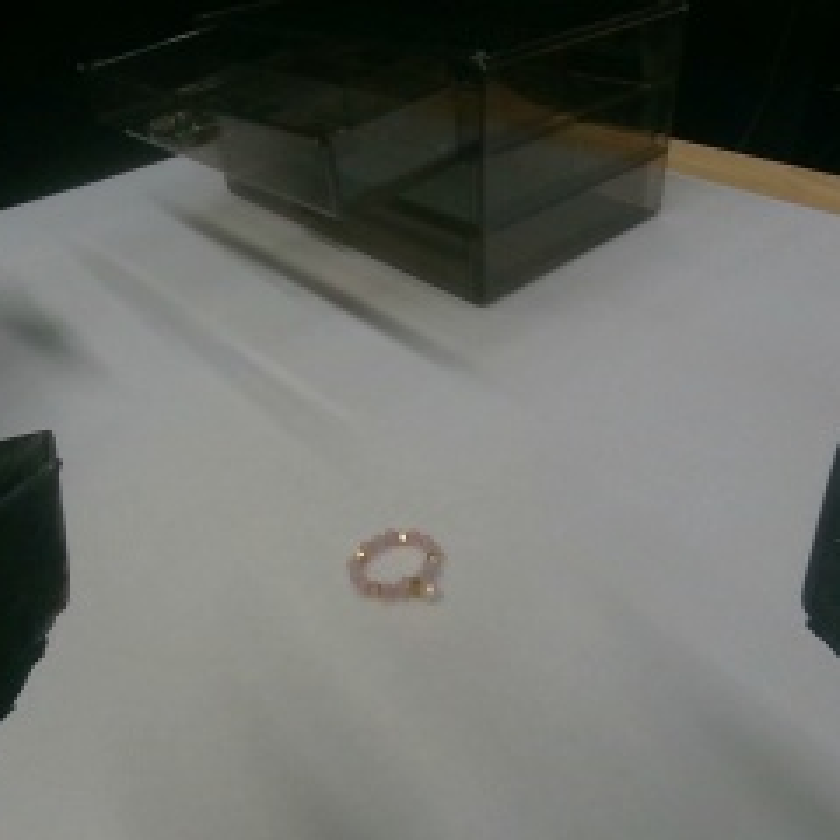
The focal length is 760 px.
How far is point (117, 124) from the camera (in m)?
0.40
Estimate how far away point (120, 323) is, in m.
0.37
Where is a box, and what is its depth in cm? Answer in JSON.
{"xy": [442, 131], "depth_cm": 28.9}
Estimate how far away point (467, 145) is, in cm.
30.1
